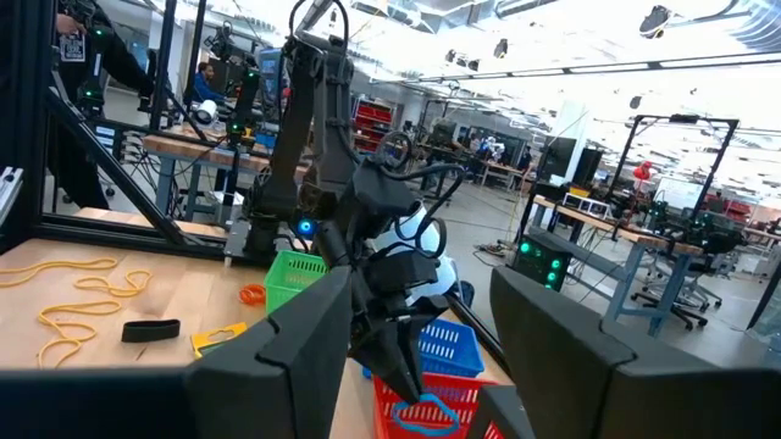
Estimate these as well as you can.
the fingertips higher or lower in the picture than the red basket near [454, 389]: higher
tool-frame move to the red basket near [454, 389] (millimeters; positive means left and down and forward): (-62, 278, 248)
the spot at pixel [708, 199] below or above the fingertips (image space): above
